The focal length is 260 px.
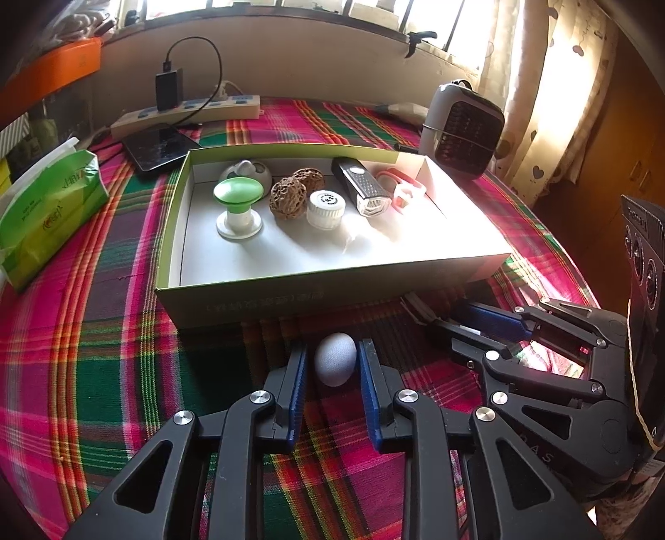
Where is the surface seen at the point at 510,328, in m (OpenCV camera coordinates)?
(0.108, 0.028, 0.126)

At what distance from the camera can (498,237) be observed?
0.584 ft

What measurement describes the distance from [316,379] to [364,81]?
0.600 metres

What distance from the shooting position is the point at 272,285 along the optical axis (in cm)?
11.2

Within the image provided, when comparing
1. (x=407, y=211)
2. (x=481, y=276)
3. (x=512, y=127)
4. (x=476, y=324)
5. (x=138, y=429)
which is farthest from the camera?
(x=512, y=127)

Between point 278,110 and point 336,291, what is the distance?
39.5 centimetres

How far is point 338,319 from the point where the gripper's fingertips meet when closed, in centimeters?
2.0

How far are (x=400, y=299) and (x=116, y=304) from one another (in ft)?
0.603

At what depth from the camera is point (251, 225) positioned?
0.557 feet

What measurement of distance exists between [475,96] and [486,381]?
33.1cm

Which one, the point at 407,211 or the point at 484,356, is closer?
the point at 484,356

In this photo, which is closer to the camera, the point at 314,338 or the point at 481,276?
the point at 314,338

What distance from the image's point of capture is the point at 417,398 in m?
0.075

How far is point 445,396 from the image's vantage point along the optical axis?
0.417 ft

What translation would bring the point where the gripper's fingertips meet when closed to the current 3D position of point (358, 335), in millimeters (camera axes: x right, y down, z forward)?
(15, -5, 11)

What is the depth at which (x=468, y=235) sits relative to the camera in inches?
8.34

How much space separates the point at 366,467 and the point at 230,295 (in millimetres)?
103

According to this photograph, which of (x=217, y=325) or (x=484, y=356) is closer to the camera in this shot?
(x=484, y=356)

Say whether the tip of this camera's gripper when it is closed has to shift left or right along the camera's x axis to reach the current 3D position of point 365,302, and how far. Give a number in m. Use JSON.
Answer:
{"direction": "right", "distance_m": 0.021}

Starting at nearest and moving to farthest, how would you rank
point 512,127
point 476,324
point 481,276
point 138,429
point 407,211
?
point 138,429 < point 476,324 < point 481,276 < point 407,211 < point 512,127

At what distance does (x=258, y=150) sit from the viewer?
0.190m

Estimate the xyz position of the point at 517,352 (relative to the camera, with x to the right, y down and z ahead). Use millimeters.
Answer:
(145, 55, 156)

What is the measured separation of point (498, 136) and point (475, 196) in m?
0.102

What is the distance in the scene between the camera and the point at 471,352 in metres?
0.115

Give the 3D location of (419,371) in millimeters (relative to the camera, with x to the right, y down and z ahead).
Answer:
(50, 51, 134)

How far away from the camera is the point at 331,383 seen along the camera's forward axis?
0.357ft

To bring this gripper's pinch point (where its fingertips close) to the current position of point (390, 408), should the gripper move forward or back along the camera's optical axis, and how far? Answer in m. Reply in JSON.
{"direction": "back", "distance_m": 0.057}
